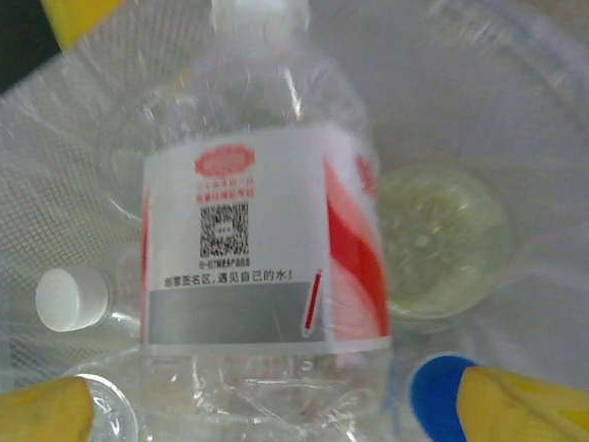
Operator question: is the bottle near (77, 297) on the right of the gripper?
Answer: no
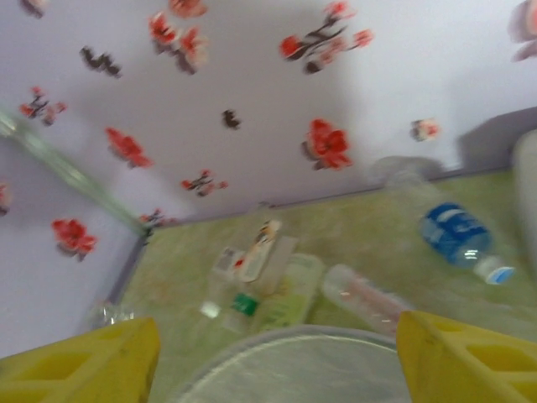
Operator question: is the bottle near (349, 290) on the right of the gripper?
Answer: yes
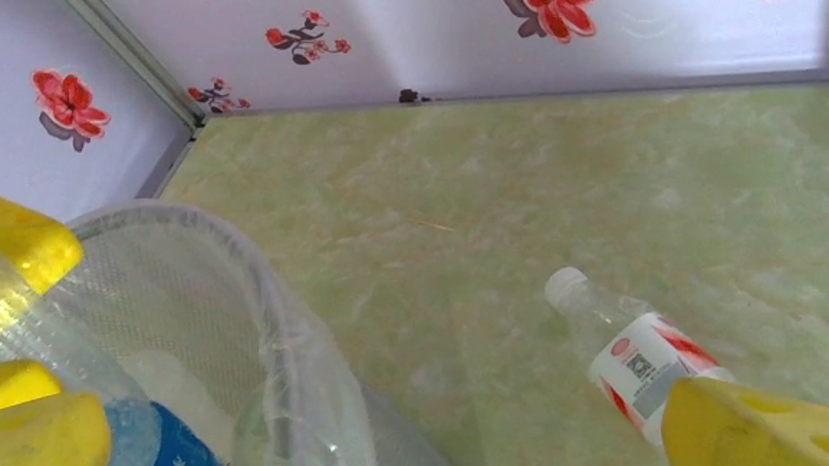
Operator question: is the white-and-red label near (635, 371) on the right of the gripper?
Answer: yes
